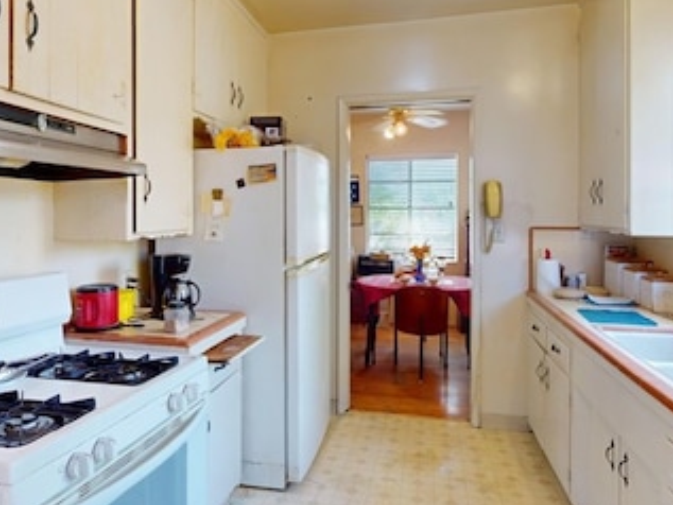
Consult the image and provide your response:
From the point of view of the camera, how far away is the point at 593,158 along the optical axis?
314cm

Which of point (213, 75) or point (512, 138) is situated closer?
point (213, 75)

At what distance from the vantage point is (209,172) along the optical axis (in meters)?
2.64

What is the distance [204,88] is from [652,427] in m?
2.41

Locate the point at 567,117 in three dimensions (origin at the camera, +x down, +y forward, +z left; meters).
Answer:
(-0.82, 3.48, -1.42)

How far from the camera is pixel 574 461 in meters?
2.34

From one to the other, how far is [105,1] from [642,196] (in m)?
2.36

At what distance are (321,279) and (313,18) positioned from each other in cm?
170

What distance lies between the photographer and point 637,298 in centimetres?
288

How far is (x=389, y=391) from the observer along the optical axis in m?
4.24

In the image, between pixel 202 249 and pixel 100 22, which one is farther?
pixel 202 249

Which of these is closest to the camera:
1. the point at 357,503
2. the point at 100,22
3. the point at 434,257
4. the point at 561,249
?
the point at 100,22

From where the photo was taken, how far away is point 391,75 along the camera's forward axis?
366 centimetres

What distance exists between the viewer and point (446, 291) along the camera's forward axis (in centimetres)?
457

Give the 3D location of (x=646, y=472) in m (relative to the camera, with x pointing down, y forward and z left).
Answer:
(0.66, 1.62, -0.92)

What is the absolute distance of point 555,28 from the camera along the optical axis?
3.48m

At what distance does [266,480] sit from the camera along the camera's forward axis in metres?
2.61

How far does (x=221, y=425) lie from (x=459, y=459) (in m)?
1.44

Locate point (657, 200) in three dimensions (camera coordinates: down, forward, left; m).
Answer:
(-0.23, 2.55, -1.45)

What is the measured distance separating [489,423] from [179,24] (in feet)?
9.59

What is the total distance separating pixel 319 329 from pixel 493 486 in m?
1.20

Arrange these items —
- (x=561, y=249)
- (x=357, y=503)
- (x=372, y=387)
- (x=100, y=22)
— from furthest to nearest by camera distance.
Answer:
1. (x=372, y=387)
2. (x=561, y=249)
3. (x=357, y=503)
4. (x=100, y=22)

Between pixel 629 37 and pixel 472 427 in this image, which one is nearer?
pixel 629 37
